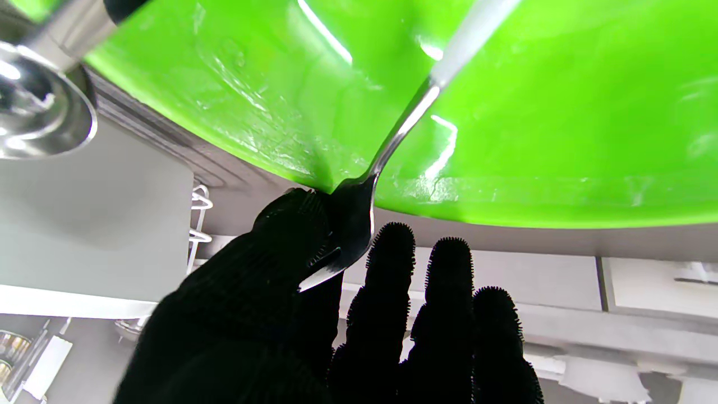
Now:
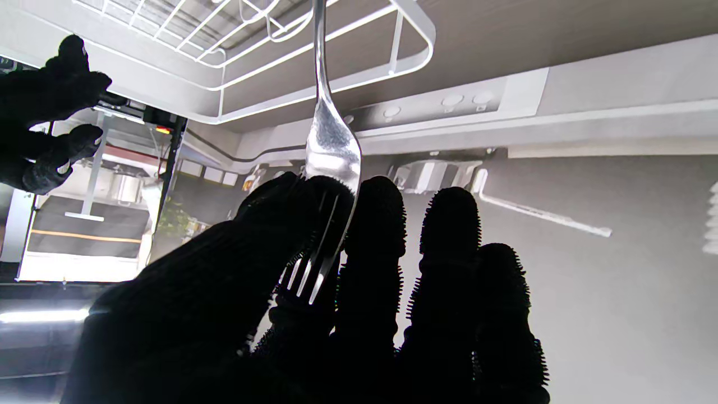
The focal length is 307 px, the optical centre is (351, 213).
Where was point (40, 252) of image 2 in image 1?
out of view
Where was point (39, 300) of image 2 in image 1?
out of view
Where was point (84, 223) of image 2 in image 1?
out of view
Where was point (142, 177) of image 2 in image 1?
out of view
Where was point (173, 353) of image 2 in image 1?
on the gripper
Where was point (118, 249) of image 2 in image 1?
out of view
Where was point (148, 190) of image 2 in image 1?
out of view
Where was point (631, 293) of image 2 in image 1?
out of view
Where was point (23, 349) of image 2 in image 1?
out of view
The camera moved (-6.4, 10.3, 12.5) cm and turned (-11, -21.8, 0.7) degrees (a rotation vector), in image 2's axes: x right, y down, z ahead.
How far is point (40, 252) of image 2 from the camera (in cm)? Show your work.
In image 1: out of view, so can't triangulate
Estimated depth ≈ 237.2 cm
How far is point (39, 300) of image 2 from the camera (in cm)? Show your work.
In image 1: out of view, so can't triangulate
Estimated depth ≈ 293.4 cm
